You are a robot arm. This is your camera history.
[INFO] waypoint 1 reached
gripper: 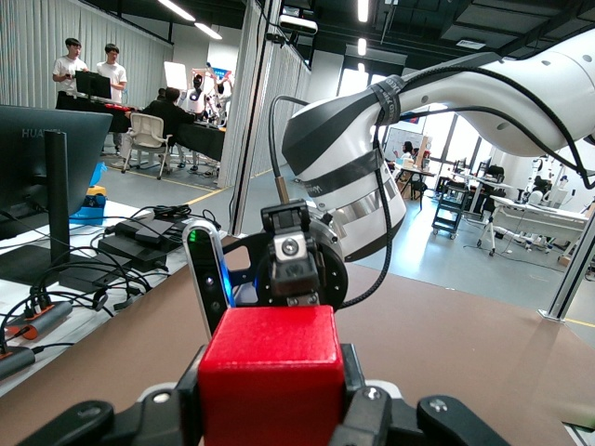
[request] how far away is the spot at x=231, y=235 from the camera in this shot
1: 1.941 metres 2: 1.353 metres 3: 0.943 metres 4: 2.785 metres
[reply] 2: 1.353 metres
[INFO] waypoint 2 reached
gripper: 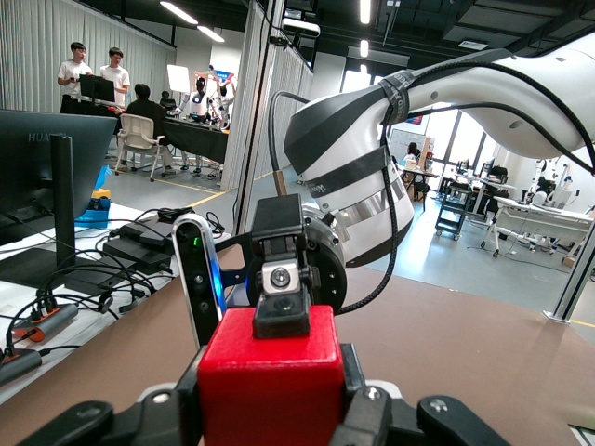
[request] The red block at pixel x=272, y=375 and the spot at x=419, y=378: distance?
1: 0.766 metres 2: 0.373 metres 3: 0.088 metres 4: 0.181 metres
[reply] 1: 0.766 metres
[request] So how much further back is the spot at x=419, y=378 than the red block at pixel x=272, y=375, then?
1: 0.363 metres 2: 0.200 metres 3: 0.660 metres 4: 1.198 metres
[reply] 3: 0.660 metres
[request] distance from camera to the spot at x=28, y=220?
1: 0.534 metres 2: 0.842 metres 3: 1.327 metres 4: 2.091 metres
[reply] 2: 0.842 metres
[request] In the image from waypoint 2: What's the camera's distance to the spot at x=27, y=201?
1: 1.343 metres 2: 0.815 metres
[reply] 2: 0.815 metres
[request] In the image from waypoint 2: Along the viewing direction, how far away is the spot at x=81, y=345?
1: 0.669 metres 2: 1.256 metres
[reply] 1: 0.669 metres
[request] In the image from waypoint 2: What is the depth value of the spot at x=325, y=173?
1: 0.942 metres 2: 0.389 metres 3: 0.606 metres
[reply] 2: 0.389 metres
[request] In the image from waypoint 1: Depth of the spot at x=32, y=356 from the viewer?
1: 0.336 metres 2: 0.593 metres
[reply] 2: 0.593 metres
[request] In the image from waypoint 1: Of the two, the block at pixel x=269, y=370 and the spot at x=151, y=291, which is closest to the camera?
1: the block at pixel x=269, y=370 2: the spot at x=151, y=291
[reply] 1: the block at pixel x=269, y=370
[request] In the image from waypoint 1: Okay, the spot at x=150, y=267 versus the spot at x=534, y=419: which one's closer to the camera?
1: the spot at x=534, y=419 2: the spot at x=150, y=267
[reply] 1: the spot at x=534, y=419
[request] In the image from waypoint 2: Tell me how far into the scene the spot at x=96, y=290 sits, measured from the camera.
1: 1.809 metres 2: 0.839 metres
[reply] 2: 0.839 metres
